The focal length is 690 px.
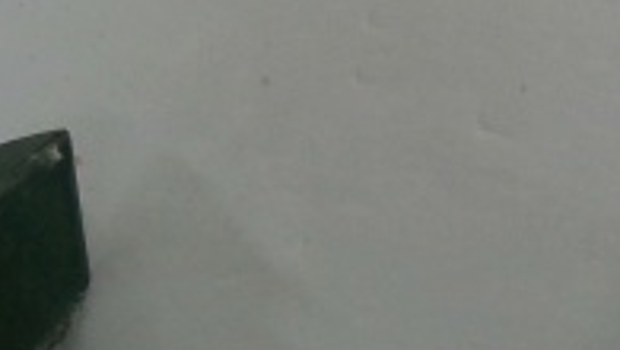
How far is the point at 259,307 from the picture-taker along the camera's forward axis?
0.098 metres

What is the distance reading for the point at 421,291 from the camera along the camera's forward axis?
98 millimetres

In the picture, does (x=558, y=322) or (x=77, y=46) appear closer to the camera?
(x=558, y=322)

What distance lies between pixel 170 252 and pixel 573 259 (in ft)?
0.189

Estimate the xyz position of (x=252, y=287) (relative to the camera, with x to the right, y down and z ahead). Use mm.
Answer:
(-8, 16, 99)

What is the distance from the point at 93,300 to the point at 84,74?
0.120 ft

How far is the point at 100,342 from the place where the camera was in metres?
0.098

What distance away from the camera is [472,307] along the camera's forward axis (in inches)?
3.79

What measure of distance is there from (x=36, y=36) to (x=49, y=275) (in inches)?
2.07

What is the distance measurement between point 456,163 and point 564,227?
18mm

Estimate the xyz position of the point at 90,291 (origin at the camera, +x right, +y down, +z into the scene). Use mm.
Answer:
(-30, 16, 101)

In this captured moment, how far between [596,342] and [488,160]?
29 millimetres

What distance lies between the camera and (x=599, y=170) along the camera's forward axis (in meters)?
0.102

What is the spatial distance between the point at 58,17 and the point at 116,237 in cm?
4.1

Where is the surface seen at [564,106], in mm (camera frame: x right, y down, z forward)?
(40, -11, 106)

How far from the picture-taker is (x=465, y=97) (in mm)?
108

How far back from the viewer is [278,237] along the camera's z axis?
4.00 inches

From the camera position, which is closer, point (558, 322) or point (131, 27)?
point (558, 322)

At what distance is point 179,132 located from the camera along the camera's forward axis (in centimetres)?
10.8

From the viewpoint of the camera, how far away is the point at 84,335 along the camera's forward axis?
9.8 centimetres
